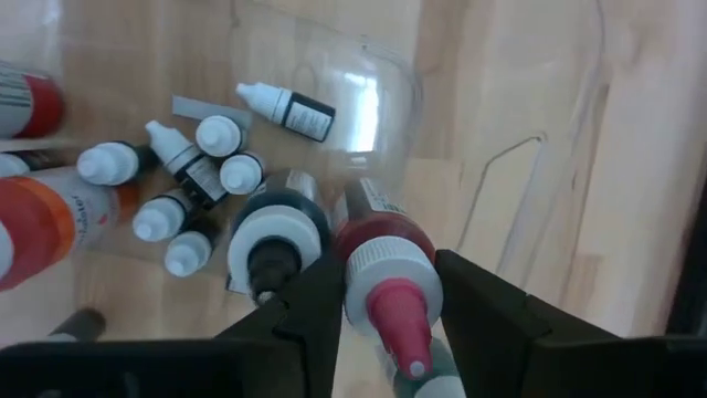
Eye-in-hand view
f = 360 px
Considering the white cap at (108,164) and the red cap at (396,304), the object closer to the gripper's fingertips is the red cap.
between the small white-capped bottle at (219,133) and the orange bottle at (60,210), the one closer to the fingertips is the small white-capped bottle.
